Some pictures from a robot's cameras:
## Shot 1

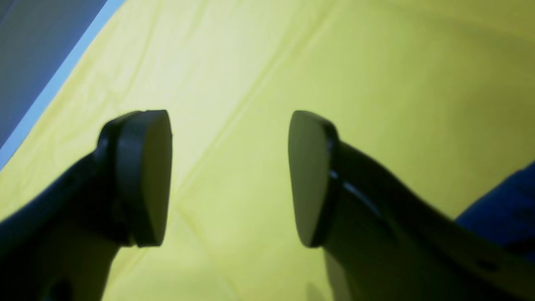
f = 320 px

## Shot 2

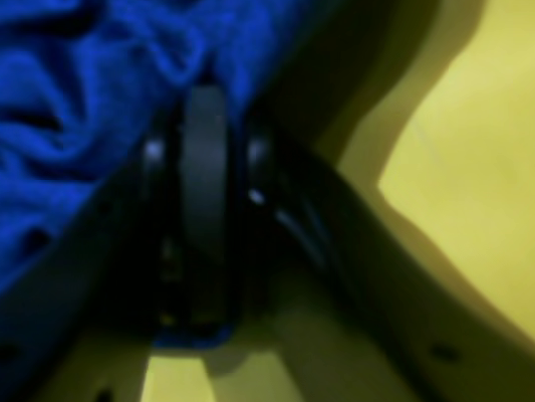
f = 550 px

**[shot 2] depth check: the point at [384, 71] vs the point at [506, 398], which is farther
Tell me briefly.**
The point at [384, 71] is more distant.

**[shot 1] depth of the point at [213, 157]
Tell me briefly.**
About 10.5 in.

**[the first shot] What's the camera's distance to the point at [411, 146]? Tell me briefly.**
I'd say 7.6 in.

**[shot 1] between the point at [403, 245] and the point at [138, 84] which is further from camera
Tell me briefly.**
The point at [138, 84].

